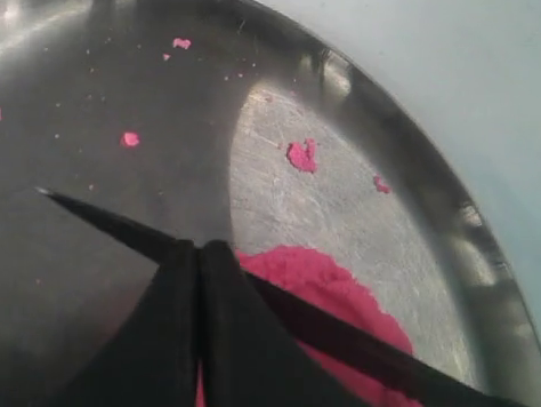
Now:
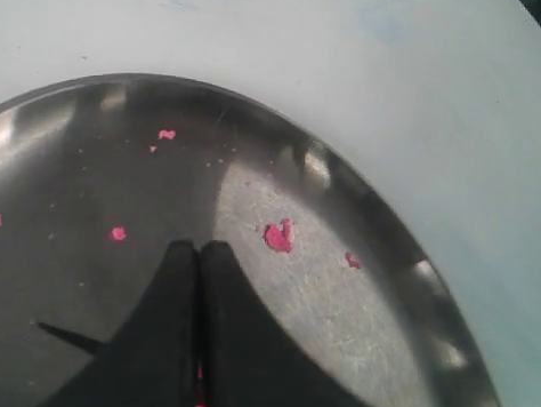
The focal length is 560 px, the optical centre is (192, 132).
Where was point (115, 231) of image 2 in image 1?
[128, 136]
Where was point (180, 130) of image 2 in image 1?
[196, 40]
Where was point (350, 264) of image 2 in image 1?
[379, 189]
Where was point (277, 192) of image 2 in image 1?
[300, 111]
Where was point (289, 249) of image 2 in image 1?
[313, 170]
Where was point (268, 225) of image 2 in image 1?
[291, 144]
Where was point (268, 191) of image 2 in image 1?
[291, 109]
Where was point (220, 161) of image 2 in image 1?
[240, 76]
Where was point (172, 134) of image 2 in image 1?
[188, 43]
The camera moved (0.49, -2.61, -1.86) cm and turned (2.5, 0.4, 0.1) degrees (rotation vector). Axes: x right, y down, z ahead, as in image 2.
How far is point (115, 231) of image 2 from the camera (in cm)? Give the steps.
Match in image 1: (128, 136)
Lens distortion: small
Corrected for the turn = (128, 136) rotated by (-2.5, -0.4, -0.1) degrees = (124, 161)
Shift in y = 161 - 231 = -70 px
Pixels from centre = 161 - 132 = 29 px
Depth = (focal length · move down - pixels from centre · move ahead) / shift = (560 · (-2.61) - 29 · (-1.86)) / (-70) = (-1461.6 - (-53.94)) / (-70) = -1407.66 / (-70) = 20.1 cm
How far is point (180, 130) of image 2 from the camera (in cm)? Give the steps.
Match in image 1: (196, 40)
Lens distortion: small
Corrected for the turn = (196, 40) rotated by (-2.5, -0.4, -0.1) degrees = (192, 65)
Shift in y = 65 - 130 = -65 px
Pixels from centre = 65 - 132 = -67 px
Depth = (focal length · move down - pixels from centre · move ahead) / shift = (560 · (-2.61) - (-67) · (-1.86)) / (-65) = (-1461.6 - 124.62) / (-65) = -1586.22 / (-65) = 24.4 cm
